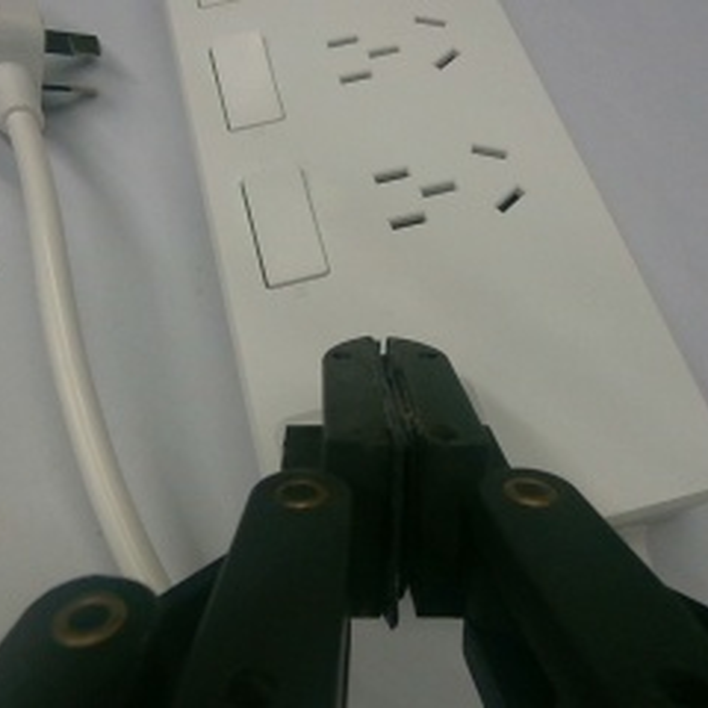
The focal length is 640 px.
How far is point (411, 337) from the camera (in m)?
0.127
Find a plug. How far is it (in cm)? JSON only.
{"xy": [4, 39], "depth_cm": 15.9}
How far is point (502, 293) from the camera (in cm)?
13.0
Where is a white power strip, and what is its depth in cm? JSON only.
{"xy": [414, 225], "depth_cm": 13.8}
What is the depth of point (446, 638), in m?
0.126
